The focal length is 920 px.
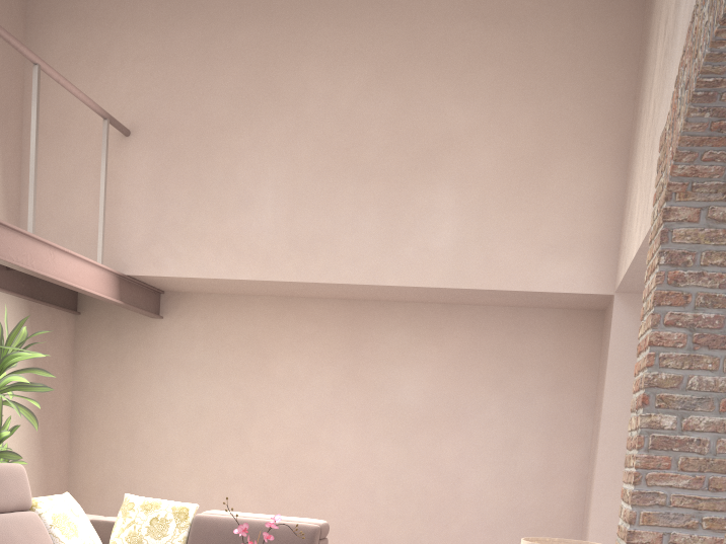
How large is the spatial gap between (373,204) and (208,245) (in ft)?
3.82

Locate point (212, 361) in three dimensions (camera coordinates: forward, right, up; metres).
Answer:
(7.14, -1.15, -0.66)

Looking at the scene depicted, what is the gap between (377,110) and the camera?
6.53 m

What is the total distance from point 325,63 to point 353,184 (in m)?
0.80

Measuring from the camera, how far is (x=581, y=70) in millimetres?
6337

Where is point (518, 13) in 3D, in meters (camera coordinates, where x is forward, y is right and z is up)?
(6.47, 0.96, 1.53)

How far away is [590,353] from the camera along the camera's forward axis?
21.9 feet

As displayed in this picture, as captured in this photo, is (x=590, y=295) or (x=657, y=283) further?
(x=590, y=295)

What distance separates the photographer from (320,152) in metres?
6.55

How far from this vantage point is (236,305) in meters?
7.19

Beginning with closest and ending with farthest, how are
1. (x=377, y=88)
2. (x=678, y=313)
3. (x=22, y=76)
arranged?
(x=678, y=313)
(x=377, y=88)
(x=22, y=76)

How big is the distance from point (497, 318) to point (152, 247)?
2.48 meters

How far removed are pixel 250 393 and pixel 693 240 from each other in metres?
4.05

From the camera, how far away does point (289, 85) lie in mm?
6669

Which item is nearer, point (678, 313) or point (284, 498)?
point (678, 313)

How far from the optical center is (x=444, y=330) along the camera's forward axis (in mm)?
6872

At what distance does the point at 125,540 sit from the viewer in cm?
528

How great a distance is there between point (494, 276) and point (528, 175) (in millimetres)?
645

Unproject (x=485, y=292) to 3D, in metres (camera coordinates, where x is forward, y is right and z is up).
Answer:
(6.30, 0.80, -0.14)

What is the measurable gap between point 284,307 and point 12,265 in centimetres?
230

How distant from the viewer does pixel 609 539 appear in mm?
5671

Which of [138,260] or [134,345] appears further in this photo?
[134,345]

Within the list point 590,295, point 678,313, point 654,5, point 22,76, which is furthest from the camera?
point 22,76
